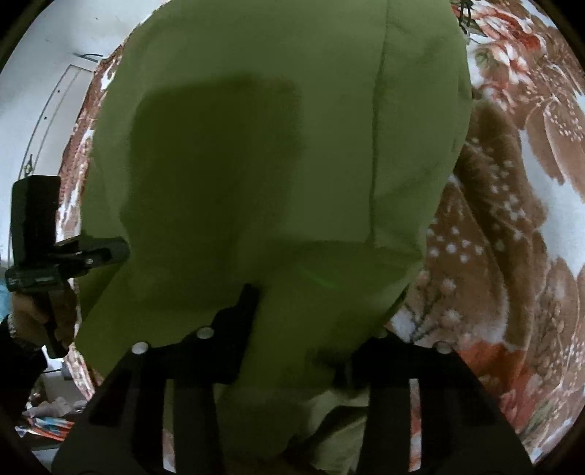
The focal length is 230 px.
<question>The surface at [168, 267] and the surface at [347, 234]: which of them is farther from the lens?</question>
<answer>surface at [168, 267]</answer>
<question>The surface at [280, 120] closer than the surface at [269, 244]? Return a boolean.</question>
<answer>True</answer>
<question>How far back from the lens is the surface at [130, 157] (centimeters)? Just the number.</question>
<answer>10.7</answer>
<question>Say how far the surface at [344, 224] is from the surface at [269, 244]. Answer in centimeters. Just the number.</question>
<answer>4.2</answer>
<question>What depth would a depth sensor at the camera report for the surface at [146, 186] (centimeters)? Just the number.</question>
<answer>11.5</answer>
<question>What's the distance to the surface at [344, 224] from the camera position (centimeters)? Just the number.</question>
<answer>11.2</answer>
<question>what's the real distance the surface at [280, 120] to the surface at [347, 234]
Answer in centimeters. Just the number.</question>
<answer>6.6</answer>
